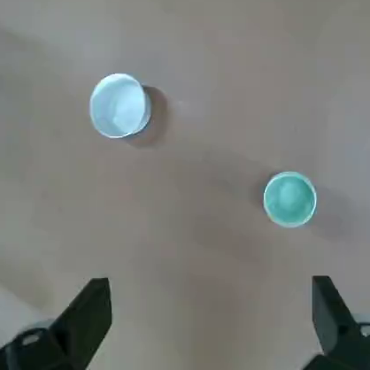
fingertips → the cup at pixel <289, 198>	42 cm
